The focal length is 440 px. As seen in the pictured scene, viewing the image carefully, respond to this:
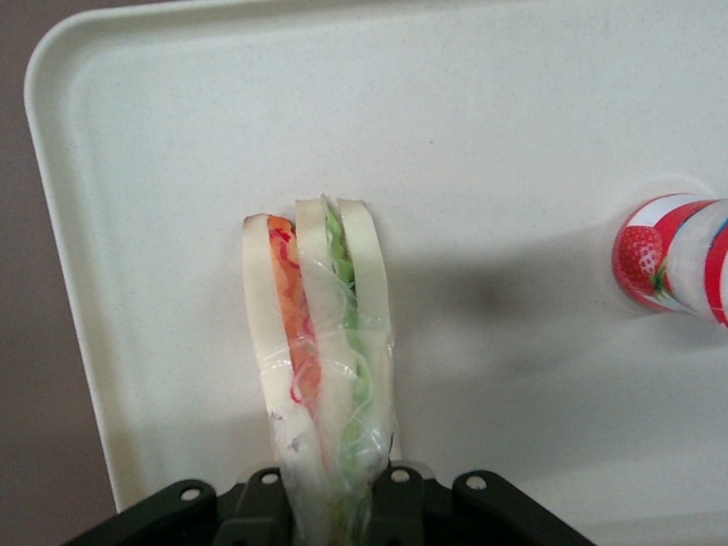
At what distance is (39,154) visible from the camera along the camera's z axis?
17.2 cm

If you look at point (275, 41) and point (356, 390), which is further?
point (275, 41)

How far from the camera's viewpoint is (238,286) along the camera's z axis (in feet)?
0.619

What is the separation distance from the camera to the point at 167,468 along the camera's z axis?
0.202 m

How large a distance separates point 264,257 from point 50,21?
13.3 cm

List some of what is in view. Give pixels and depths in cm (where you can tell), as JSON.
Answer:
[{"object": "small red-and-white cup", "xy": [671, 256], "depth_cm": 15.6}, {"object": "clear-wrapped triangular wedge sandwich", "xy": [320, 364]}, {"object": "flat cream-beige plastic tray", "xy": [512, 135], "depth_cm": 17.9}]

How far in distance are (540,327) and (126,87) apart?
0.652 feet

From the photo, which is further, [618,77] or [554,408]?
[554,408]

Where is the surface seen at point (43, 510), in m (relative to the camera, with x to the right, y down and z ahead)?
(-0.154, 0.110, 0.210)

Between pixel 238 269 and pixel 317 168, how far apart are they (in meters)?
0.054

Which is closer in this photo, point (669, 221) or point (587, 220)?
point (669, 221)

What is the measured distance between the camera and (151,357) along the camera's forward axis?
193 mm

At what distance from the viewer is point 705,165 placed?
0.592 feet

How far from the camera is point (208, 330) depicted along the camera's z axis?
0.629 ft

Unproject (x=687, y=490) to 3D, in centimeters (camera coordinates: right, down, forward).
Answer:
(15.2, 10.0, 20.8)

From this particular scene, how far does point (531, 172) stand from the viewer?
0.181 meters

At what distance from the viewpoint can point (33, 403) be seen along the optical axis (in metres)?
0.201

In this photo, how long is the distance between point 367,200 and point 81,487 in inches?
7.49
